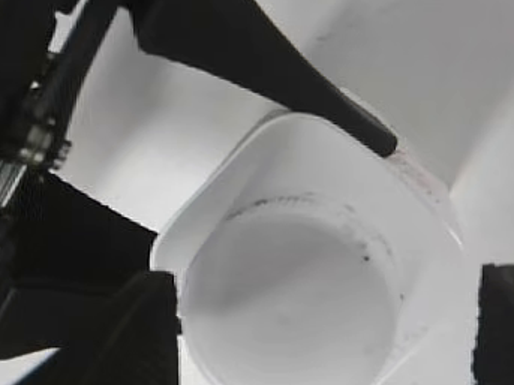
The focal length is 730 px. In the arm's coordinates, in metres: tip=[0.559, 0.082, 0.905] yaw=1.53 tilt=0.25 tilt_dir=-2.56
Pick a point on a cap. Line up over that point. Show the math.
Cap: pixel (286, 307)
Going straight down, the gripper lands at: (335, 302)
Offset right in the picture ≈ -0.009 m
Offset up in the picture ≈ -0.001 m
Picture right, in the arm's axes = (cos(yaw), sin(yaw)) = (cos(1.53), sin(1.53)) = (0.041, 0.999)
Picture up, in the arm's axes = (-sin(yaw), cos(yaw)) = (-0.999, 0.041)
Move = offset right * picture right + offset up * picture up = -0.009 * (0.041, 0.999) + (-0.001) * (-0.999, 0.041) = (0.001, -0.009) m
Target = tip + move = (0.559, 0.082) + (0.001, -0.009) = (0.560, 0.073) m
Distance to move = sqrt(0.001^2 + (-0.009)^2) = 0.009 m
Lined up before moving (within 0.02 m)? 0.009 < 0.02, so yes
